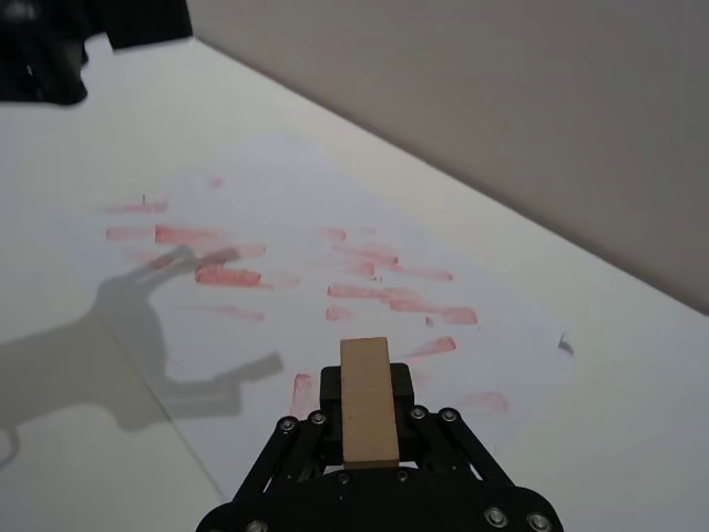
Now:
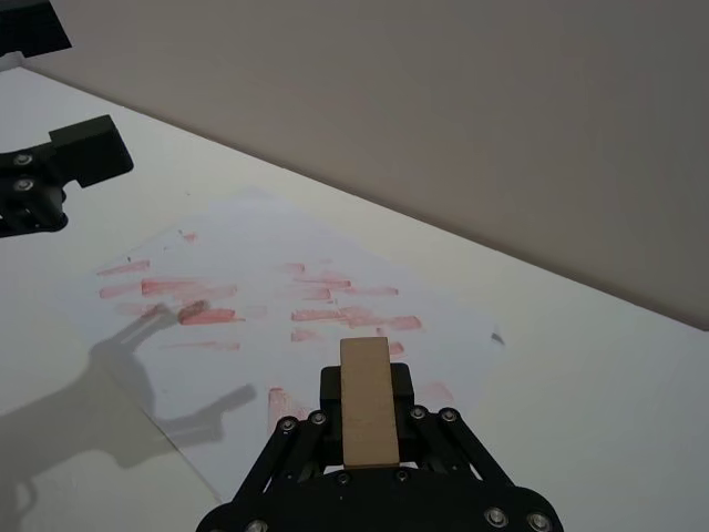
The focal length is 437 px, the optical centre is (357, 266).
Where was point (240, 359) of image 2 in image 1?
[263, 334]
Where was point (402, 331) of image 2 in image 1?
[455, 325]
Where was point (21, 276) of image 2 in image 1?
[18, 201]
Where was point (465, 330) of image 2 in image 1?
[529, 334]
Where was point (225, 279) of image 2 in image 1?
[253, 236]
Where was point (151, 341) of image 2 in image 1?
[160, 298]
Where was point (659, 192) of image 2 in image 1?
out of view
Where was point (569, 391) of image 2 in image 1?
[649, 425]
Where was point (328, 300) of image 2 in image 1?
[371, 277]
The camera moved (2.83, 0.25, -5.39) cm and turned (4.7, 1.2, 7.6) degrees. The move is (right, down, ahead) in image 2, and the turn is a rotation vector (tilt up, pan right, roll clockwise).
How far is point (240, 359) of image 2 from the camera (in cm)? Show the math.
In image 1: (263, 334)
Lens distortion: small
Corrected for the turn = (263, 334) rotated by (-4.7, -1.2, -7.6) degrees = (264, 384)
Shift in y = 384 - 359 = 25 px
Pixels from centre = 384 - 266 = 118 px
Depth = (focal length * move down - pixels from centre * move ahead) / shift = (437 * 0.25 - 118 * (-5.39)) / 25 = (109.25 - (-636.02)) / 25 = 745.27 / 25 = 29.8 cm
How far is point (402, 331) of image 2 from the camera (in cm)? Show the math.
In image 1: (455, 325)
Lens distortion: small
Corrected for the turn = (455, 325) rotated by (-4.7, -1.2, -7.6) degrees = (456, 348)
Shift in x = 456 - 402 = 54 px
Pixels from centre = 456 - 357 = 99 px
Depth = (focal length * move right - pixels from centre * move ahead) / shift = (437 * 2.83 - 99 * (-5.39)) / 54 = (1236.71 - (-533.61)) / 54 = 1770.32 / 54 = 32.8 cm
